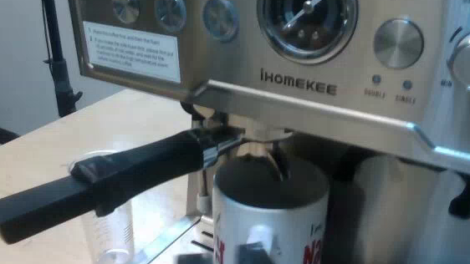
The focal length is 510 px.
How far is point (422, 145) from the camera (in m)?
0.219
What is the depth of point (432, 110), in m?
0.211
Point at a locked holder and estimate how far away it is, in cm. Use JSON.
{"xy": [113, 182], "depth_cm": 27.2}
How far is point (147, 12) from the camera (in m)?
0.271
